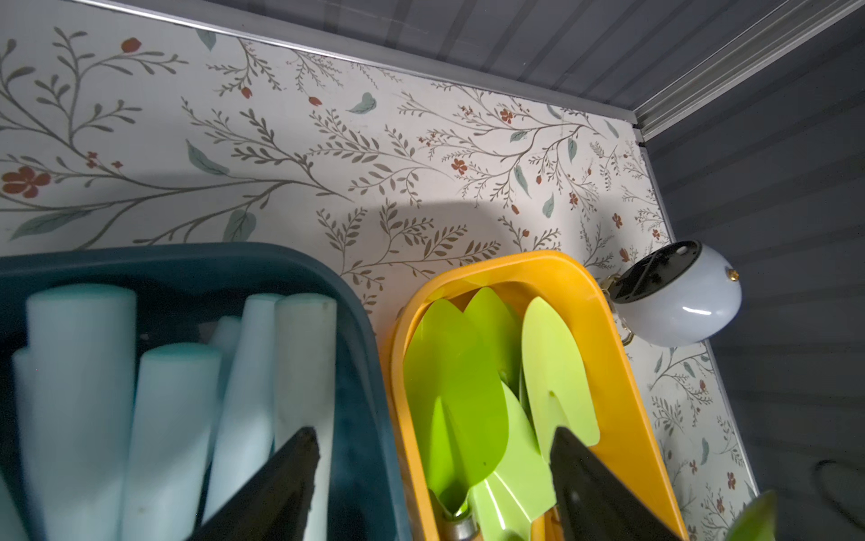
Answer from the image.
Input: From the tips of the fingers, how far forward along the approach axis is the dark teal storage box at 193,282 in cm? Tell me briefly.
Output: 5.5cm in the pointing direction.
Input: What lateral offset separates the dark teal storage box at 193,282 from the gripper's fingertips in cm? Reply in plain English.
Output: Roughly 10.5cm to the left for the dark teal storage box at 193,282.
Input: The dark teal storage box at 193,282: does the gripper go up or down in its camera picture to point straight at it? Tell me briefly.
Output: Up in the wrist-cam view.
